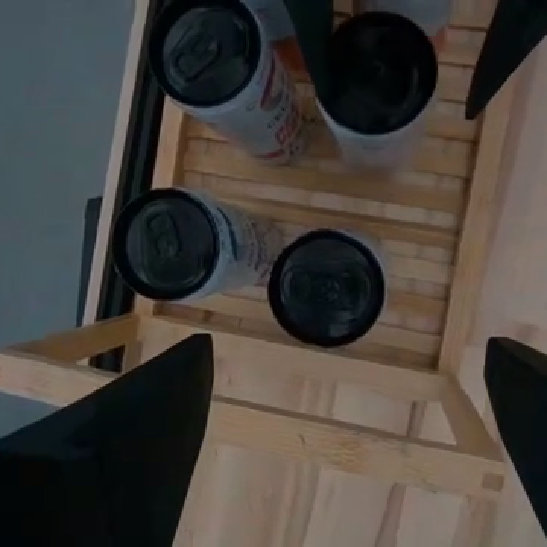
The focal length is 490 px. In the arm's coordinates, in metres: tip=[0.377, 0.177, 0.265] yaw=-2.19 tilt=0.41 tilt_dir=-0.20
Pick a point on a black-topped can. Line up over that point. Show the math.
Black-topped can: pixel (325, 286)
Where the gripper would land: (394, 311)
Gap right in the image ≈ -0.027 m
Gap up in the image ≈ 0.019 m
Image right, in the arm's axes = (cos(yaw), sin(yaw)) = (cos(-2.19), sin(-2.19)) = (-0.580, -0.814)
Image up, in the arm's axes = (-sin(yaw), cos(yaw)) = (0.814, -0.580)
Move = gap right × image right + gap up × image up = -0.027 × (-0.580, -0.814) + 0.019 × (0.814, -0.580) = (0.031, 0.011) m
Goal = tip + move = (0.377, 0.177) + (0.031, 0.011) = (0.408, 0.188) m
Length of the move = √(0.031² + 0.011²) = 0.033 m
Lined up before moving (within 0.02 m)? 0.033 ≥ 0.02, so no
